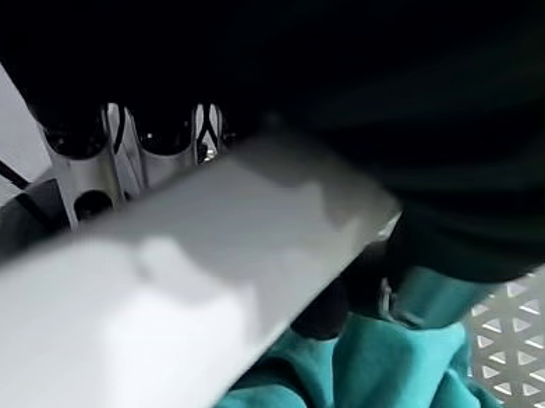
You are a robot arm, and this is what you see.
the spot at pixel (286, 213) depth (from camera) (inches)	3
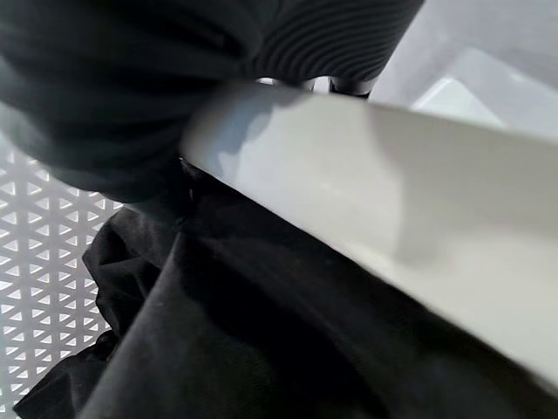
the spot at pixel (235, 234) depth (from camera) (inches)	4
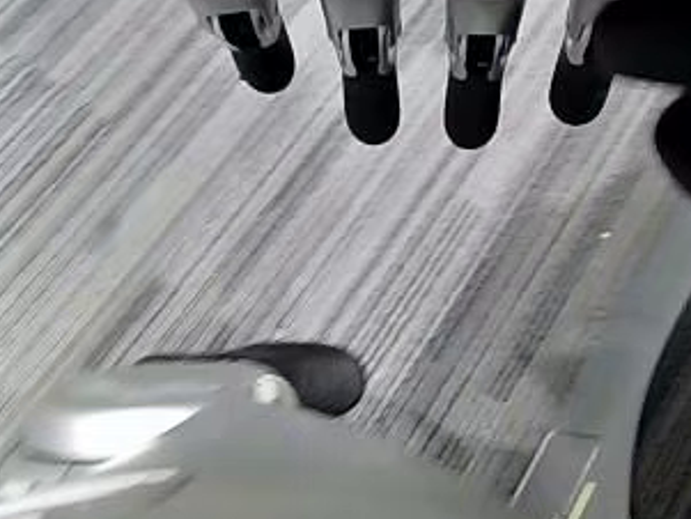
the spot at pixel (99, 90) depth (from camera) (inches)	24
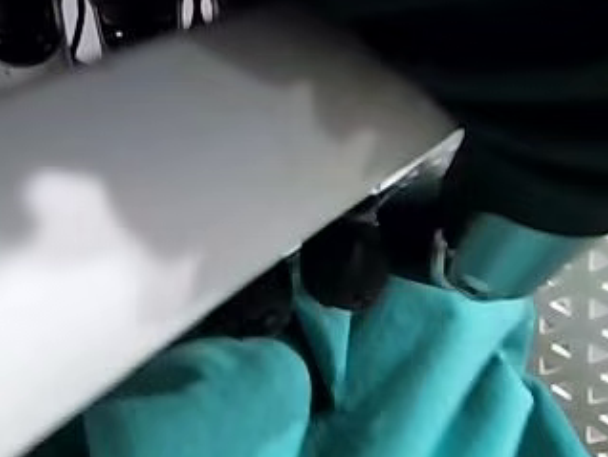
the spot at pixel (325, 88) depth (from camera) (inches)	3
